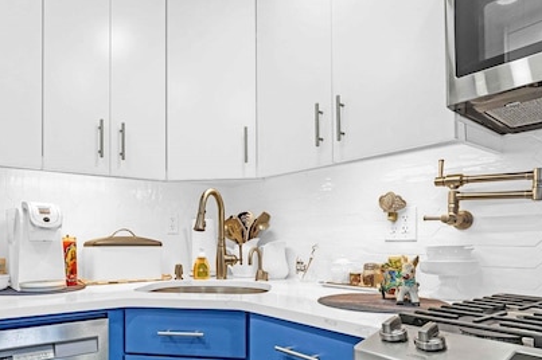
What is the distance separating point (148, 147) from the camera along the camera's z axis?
2163 mm

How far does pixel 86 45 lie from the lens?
2.00 metres

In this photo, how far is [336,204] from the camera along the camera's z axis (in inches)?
83.9

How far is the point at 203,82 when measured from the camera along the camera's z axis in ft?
7.40

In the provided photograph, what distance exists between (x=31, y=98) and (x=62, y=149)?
0.76ft

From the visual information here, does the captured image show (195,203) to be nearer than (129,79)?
No

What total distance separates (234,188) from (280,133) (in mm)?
708

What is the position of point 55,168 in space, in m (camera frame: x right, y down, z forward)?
(-0.90, -0.05, 1.85)

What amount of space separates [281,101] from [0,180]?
1299 mm

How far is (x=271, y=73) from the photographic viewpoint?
2.14 metres

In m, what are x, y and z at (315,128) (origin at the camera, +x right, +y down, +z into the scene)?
(0.17, -0.20, 1.87)

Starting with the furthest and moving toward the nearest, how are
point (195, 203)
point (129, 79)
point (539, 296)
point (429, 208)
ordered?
point (195, 203)
point (129, 79)
point (429, 208)
point (539, 296)

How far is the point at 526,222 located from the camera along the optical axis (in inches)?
59.8

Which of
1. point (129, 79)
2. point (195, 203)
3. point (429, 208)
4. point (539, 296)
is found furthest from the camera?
point (195, 203)

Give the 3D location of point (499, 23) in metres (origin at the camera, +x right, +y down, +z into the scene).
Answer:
(0.56, -0.38, 1.23)

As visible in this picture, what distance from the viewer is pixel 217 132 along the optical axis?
2231 millimetres

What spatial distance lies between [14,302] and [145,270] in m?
0.78

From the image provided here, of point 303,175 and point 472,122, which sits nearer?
point 472,122

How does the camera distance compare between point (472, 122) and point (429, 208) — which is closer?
point (472, 122)

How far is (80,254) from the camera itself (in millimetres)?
2138

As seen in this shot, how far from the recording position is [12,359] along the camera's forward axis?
1.35m

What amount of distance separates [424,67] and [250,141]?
928 mm

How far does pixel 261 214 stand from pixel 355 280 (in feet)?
2.28
